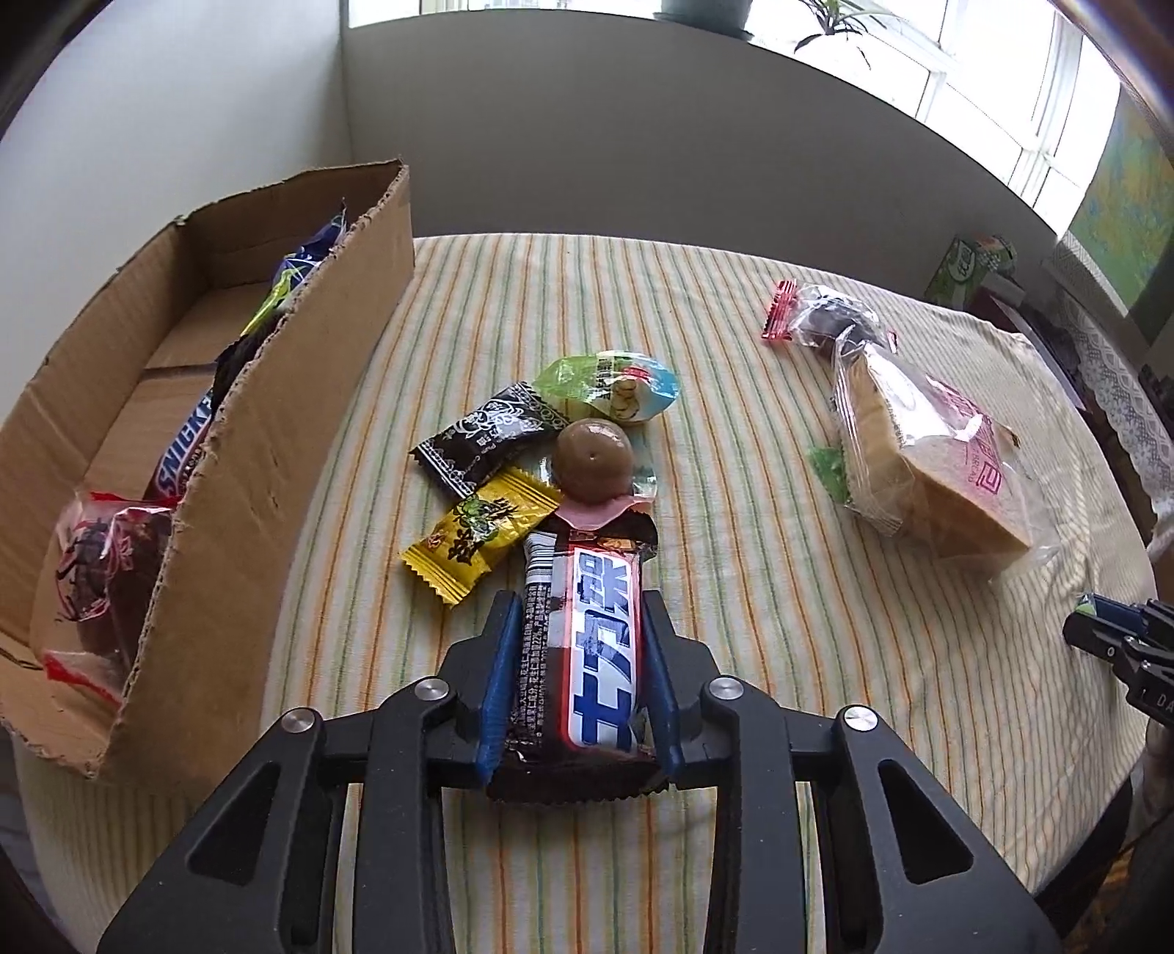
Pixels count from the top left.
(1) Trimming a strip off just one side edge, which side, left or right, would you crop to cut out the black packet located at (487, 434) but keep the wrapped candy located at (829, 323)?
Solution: left
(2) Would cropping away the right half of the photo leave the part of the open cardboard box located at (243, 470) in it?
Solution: yes
